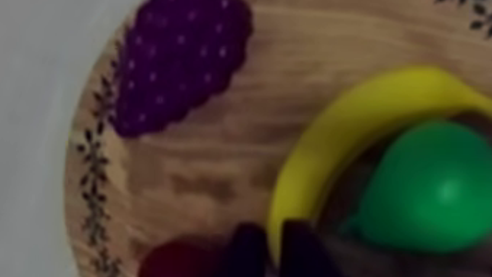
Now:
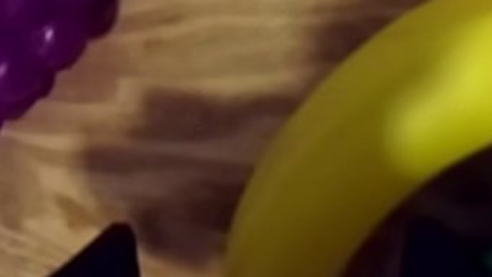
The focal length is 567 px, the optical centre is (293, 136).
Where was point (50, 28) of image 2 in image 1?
[209, 73]
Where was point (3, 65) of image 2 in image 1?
[184, 84]
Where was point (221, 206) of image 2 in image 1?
[268, 177]
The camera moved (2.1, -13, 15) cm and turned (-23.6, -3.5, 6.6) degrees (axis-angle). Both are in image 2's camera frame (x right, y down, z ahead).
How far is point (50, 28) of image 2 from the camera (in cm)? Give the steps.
Match in image 1: (209, 73)
Lens distortion: too large to triangulate
Depth ≈ 13.2 cm
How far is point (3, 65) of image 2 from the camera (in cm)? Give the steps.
Match in image 1: (184, 84)
Lens distortion: too large to triangulate
Depth ≈ 13.2 cm
